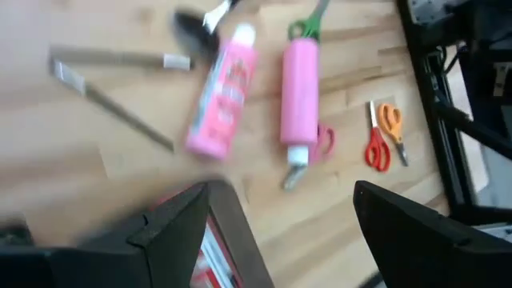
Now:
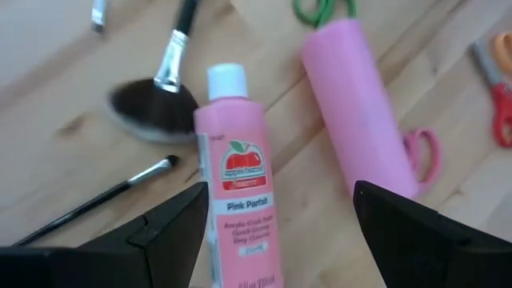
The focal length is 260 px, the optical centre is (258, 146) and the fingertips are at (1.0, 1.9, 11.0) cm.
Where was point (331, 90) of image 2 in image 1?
[292, 73]
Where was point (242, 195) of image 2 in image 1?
[232, 87]
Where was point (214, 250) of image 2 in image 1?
[204, 108]
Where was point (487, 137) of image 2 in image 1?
[361, 154]
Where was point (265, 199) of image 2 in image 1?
[240, 97]
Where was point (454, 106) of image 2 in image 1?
[350, 127]
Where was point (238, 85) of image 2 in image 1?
[250, 40]
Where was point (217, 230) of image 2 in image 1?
[211, 97]
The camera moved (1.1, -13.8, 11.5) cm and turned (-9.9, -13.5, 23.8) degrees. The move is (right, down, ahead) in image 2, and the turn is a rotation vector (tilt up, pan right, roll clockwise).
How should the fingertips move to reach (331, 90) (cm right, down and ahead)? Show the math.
In image 1: (292, 73)
Lens distortion: small
Corrected for the turn = (292, 73) rotated by (9.9, 13.5, -23.8) degrees = (313, -4)
Shift in y = -4 - 90 = -94 px
Pixels from centre = -4 - 146 = -150 px
Depth = (focal length × move down - pixels from centre × move ahead) / shift = (260 × (-13.8) - (-150) × 11.5) / (-94) = (-3588 - (-1725)) / (-94) = -1863 / (-94) = 19.8 cm
Right of the camera = (x - centre x) × depth / focal length = (331 - 258) × 19.8 / 260 = 5.6 cm
Down from the camera = (y - centre y) × depth / focal length = (90 - 146) × 19.8 / 260 = -4.3 cm
Offset = (right, down, depth) - fingertips = (5.6, -4.3, 19.8) - (1.0, 1.9, 11.0) = (4.6, -6.2, 8.8) cm
Between the fingers? no
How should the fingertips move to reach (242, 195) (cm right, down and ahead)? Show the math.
In image 1: (232, 87)
Lens distortion: small
Corrected for the turn = (232, 87) rotated by (9.9, 13.5, -23.8) degrees = (260, 43)
Shift in y = 43 - 195 = -152 px
Pixels from centre = 43 - 146 = -103 px
Depth = (focal length × move down - pixels from centre × move ahead) / shift = (260 × (-13.8) - (-103) × 11.5) / (-152) = (-3588 - (-1184.5)) / (-152) = -2403.5 / (-152) = 15.8 cm
Right of the camera = (x - centre x) × depth / focal length = (242 - 258) × 15.8 / 260 = -1.0 cm
Down from the camera = (y - centre y) × depth / focal length = (195 - 146) × 15.8 / 260 = 3.0 cm
Offset = (right, down, depth) - fingertips = (-1.0, 3.0, 15.8) - (1.0, 1.9, 11.0) = (-2.0, 1.1, 4.8) cm
Between the fingers? no
